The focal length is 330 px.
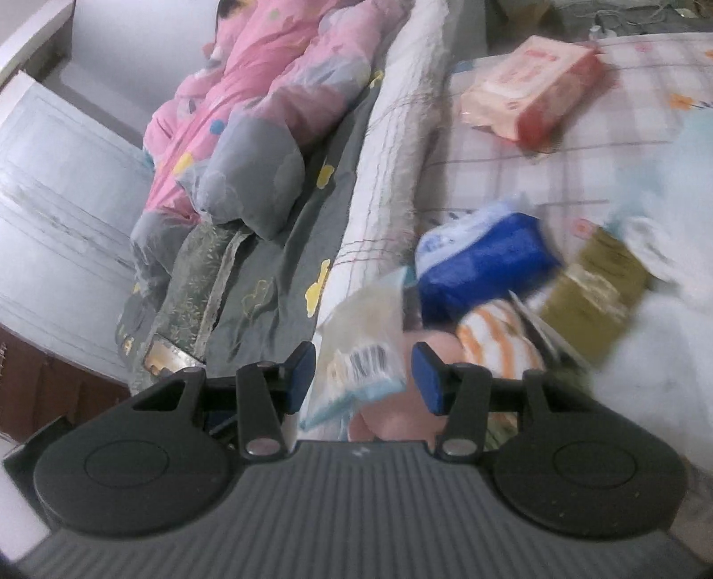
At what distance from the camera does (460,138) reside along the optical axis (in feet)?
1.28

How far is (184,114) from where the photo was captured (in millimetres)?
1230

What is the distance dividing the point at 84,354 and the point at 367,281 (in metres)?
2.79

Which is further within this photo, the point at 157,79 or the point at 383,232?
the point at 157,79

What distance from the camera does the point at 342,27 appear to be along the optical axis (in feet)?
2.15

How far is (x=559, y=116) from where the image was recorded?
0.942 ft

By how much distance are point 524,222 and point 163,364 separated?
0.61m

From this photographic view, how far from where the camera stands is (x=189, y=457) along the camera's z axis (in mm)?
50

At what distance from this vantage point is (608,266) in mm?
161

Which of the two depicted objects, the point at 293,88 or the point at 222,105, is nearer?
the point at 293,88

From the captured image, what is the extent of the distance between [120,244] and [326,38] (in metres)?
2.36

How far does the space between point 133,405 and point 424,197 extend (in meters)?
0.37

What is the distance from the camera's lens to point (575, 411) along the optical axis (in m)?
0.07

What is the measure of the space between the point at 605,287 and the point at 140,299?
5.327ft

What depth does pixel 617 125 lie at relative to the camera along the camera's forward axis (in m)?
0.25

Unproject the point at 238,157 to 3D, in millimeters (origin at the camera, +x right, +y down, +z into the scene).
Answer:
(-186, -179, 451)

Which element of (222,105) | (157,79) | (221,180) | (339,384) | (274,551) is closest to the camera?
(274,551)

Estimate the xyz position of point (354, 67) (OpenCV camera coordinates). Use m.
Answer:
(-0.016, -0.416, 0.565)

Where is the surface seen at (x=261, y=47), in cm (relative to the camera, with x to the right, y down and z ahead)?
(-36.8, -83.3, 95.9)

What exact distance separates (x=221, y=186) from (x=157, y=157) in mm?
1239

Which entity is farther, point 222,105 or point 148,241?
point 222,105

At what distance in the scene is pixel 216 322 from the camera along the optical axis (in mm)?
541

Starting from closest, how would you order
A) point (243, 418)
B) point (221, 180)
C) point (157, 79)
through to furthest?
point (243, 418), point (221, 180), point (157, 79)
